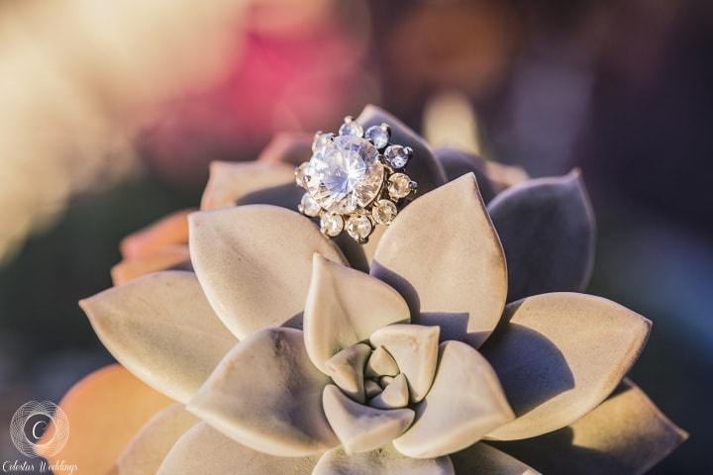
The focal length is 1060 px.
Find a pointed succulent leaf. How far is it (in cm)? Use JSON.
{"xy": [446, 261], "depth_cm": 13.3}
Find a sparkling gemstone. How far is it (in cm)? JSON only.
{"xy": [345, 174], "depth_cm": 14.1}
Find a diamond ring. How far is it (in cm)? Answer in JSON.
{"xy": [355, 179], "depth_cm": 14.1}
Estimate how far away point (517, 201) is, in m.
0.148
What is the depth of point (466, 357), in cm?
12.3
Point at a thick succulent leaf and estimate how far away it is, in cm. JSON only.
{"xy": [560, 358], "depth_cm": 13.0}
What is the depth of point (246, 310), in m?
0.134
